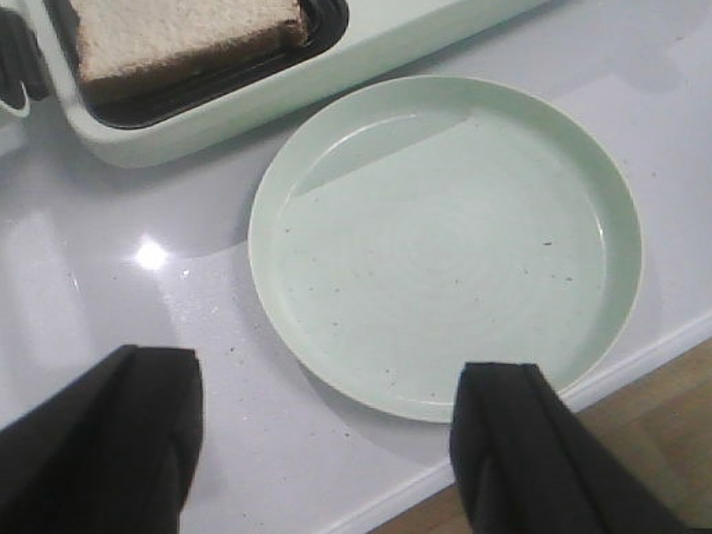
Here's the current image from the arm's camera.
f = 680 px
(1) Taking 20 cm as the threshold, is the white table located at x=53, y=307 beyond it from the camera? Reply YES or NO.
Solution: YES.
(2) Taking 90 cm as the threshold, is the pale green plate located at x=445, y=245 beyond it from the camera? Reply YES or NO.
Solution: NO.
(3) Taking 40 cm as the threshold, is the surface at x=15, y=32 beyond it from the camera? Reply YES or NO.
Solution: NO.
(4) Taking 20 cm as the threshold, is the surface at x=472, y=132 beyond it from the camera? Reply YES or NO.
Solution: YES.
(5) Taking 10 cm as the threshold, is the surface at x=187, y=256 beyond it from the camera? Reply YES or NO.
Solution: YES.
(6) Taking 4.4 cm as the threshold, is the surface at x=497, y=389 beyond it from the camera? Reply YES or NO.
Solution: YES.
